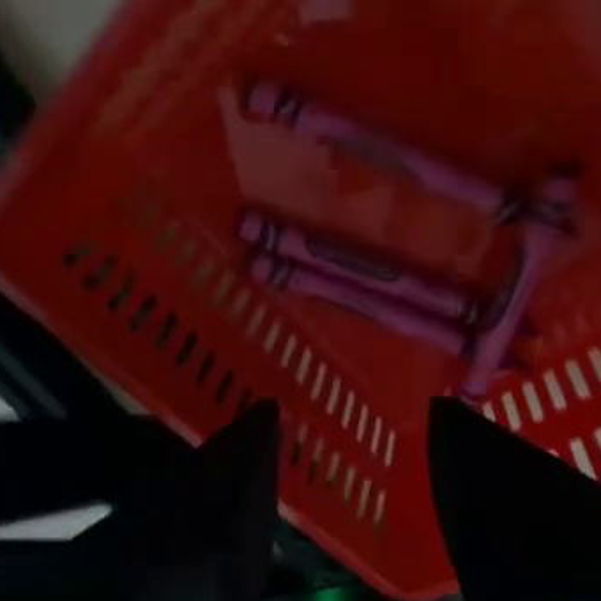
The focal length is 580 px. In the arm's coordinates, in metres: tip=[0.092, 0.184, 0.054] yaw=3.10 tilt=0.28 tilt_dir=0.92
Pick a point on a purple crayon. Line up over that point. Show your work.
Purple crayon: at (274, 237)
Where the gripper would land: (368, 258)
Error right in the image ≈ -0.026 m
Error up in the image ≈ 0.005 m
Image right, in the arm's axes = (cos(yaw), sin(yaw)) = (cos(3.10), sin(3.10)) = (-0.999, 0.042)
Image up, in the arm's axes = (-sin(yaw), cos(yaw)) = (-0.042, -0.999)
Move = error right × image right + error up × image up = -0.026 × (-0.999, 0.042) + 0.005 × (-0.042, -0.999) = (0.026, -0.006) m
Target = tip + move = (0.092, 0.184) + (0.026, -0.006) = (0.118, 0.178) m
Length of the move = √(0.026² + (-0.006)²) = 0.027 m
Already lined up (within 0.02 m)? 0.027 ≥ 0.02, so no
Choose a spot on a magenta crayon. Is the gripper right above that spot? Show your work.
Magenta crayon: at (274, 103)
Where the gripper would land: (368, 258)
Error right in the image ≈ -0.027 m
Error up in the image ≈ 0.041 m
Image right, in the arm's axes = (cos(yaw), sin(yaw)) = (cos(3.10), sin(3.10)) = (-0.999, 0.042)
Image up, in the arm's axes = (-sin(yaw), cos(yaw)) = (-0.042, -0.999)
Move = error right × image right + error up × image up = -0.027 × (-0.999, 0.042) + 0.041 × (-0.042, -0.999) = (0.025, -0.042) m
Target = tip + move = (0.092, 0.184) + (0.025, -0.042) = (0.117, 0.142) m
Length of the move = √(0.025² + (-0.042)²) = 0.049 m
Lined up (within 0.02 m)? 0.049 ≥ 0.02, so no
